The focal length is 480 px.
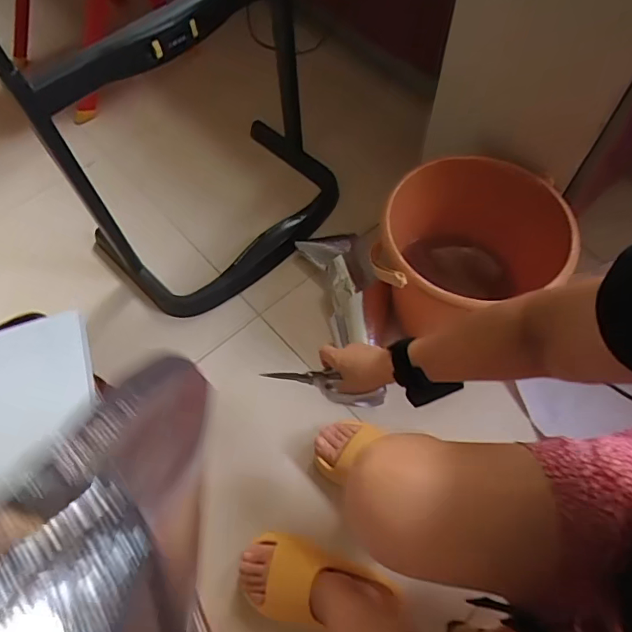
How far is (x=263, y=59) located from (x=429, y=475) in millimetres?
829

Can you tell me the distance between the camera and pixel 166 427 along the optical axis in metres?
0.766

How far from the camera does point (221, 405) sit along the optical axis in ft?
2.596

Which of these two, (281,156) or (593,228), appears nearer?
(593,228)

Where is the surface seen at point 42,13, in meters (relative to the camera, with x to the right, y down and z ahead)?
(-0.673, -0.744, 1.174)

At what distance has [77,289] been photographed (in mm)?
1011

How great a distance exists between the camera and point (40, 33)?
4.046 ft

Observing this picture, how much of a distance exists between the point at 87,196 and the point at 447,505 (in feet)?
2.221

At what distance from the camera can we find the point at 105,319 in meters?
1.000

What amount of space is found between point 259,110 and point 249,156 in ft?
0.385

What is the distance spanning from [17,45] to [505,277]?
4.446 ft

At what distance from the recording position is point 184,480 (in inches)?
30.36

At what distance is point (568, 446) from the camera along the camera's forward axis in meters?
0.428

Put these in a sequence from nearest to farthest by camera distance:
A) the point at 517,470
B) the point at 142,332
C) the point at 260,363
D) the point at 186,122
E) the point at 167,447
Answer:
the point at 517,470, the point at 167,447, the point at 260,363, the point at 142,332, the point at 186,122

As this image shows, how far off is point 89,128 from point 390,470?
43.41 inches

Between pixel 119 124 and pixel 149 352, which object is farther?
pixel 119 124

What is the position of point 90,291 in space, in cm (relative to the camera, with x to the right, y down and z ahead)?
(-47.1, -5.0, 99.7)

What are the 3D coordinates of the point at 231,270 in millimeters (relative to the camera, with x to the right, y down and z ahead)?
(-168, -91, 953)

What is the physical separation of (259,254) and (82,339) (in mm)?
542

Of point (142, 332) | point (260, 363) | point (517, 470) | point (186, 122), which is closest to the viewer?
point (517, 470)

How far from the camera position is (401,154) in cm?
159.5

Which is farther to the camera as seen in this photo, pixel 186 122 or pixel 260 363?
pixel 186 122

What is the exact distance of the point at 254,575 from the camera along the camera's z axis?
26.63 inches
